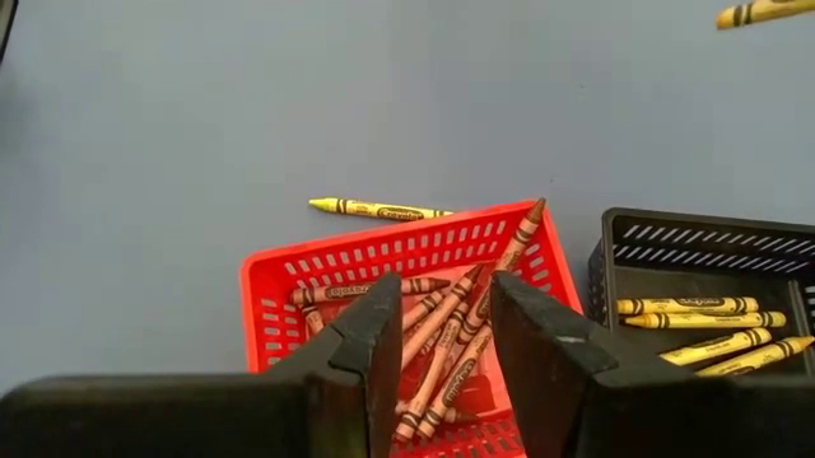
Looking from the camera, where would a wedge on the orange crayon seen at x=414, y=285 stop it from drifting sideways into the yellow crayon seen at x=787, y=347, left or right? right
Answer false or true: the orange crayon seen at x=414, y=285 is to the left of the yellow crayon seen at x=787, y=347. true
